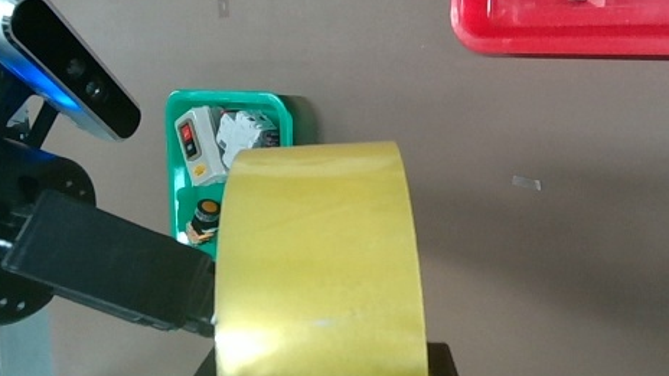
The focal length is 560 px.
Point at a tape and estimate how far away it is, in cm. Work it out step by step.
Position in the image: (320, 281)
Opposite edges: (215, 337), (424, 316)
Apparent size = √((424 - 215)² + (337 - 316)²) = 210 px
True size ≈ 5.1 cm
Distance from the camera = focal length × true size / apparent size = 560 × 5.1 / 210 = 13.6 cm
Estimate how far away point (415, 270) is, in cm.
14.1
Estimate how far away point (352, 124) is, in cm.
64.0
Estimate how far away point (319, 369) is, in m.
0.134
